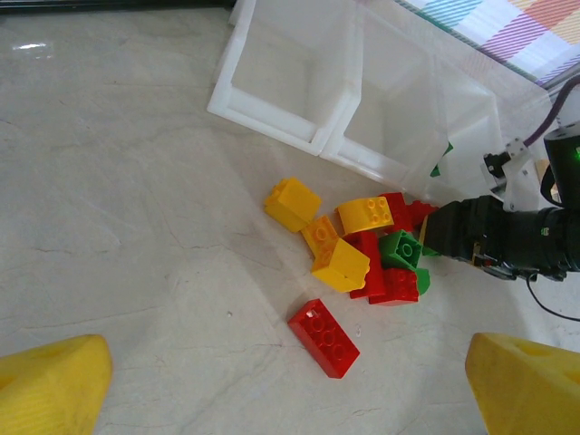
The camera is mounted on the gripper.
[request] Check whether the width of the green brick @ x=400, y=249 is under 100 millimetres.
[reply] yes
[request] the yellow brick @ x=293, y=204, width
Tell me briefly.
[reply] Somewhere near 46 millimetres.
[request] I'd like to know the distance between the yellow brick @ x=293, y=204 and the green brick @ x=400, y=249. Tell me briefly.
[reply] 126 millimetres or so.
